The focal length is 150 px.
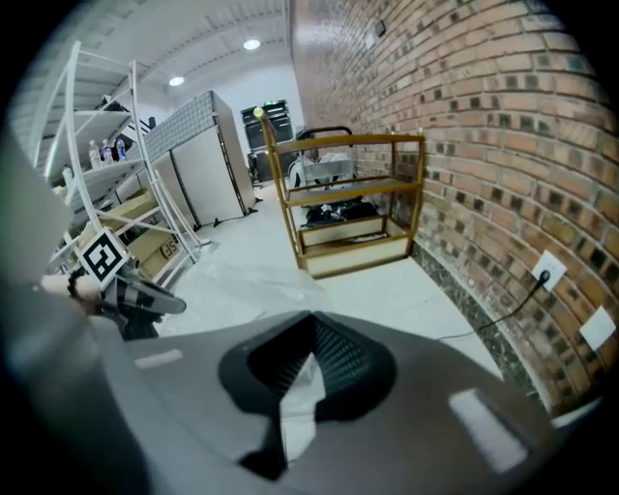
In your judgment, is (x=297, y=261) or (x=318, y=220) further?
(x=318, y=220)

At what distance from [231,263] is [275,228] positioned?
572mm

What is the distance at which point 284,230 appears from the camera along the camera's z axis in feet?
4.548

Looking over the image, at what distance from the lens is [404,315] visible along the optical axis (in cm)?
52.7

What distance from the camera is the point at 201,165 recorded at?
60.50 inches

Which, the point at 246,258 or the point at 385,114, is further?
the point at 246,258

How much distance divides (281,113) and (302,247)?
5575mm

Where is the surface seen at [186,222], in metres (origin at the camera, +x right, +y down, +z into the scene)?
(-1.135, -0.183, 1.065)

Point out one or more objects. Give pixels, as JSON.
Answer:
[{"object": "bag", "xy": [247, 285]}]

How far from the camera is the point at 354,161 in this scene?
51.67 inches

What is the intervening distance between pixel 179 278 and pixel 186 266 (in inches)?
6.46

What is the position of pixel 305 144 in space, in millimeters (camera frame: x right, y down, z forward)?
(-25, -340, 446)

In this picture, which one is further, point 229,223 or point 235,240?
point 229,223

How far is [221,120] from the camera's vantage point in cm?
133.0

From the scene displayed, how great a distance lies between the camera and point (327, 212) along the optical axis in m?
1.267

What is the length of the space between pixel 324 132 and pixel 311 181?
1629 millimetres

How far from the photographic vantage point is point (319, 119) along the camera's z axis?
87.90 inches

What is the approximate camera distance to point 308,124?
3.352 meters
